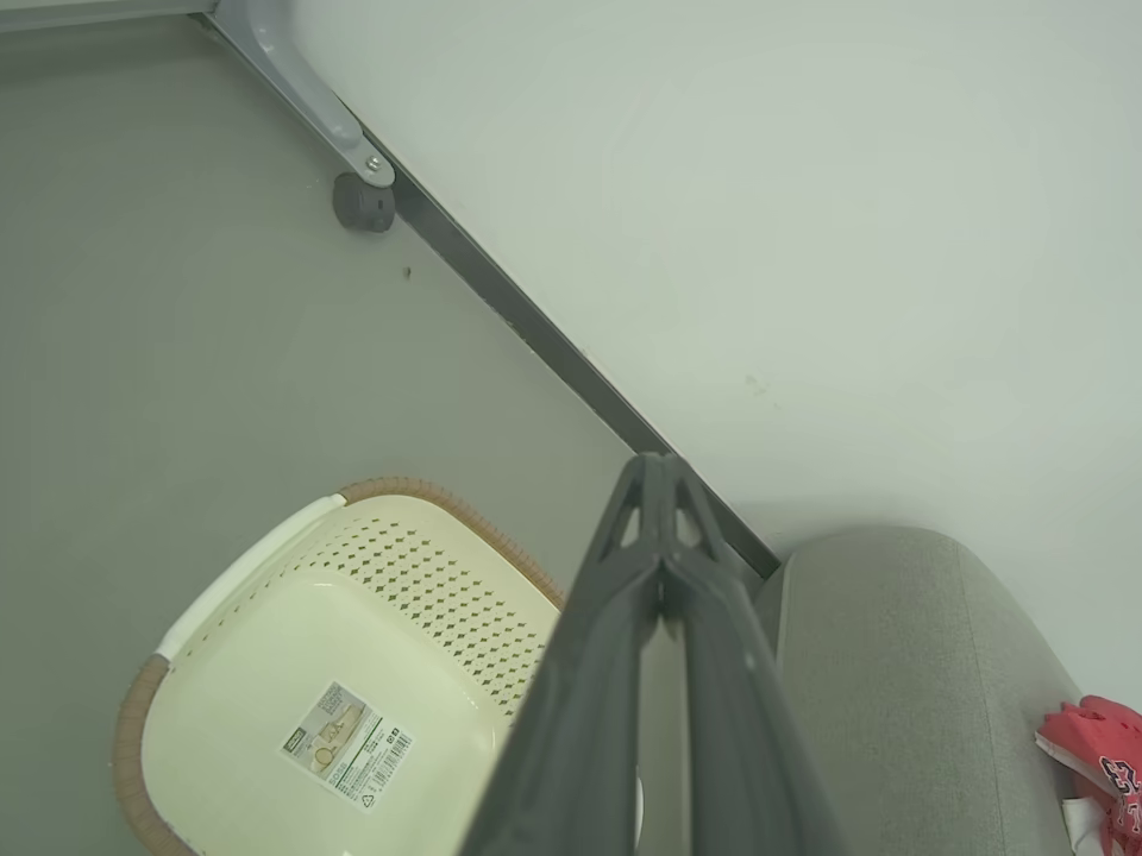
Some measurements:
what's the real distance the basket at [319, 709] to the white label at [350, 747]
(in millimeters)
37 mm
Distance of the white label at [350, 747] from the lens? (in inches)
16.7 in
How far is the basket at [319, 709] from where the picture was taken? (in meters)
0.421 m
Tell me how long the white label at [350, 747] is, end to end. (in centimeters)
8.1 cm
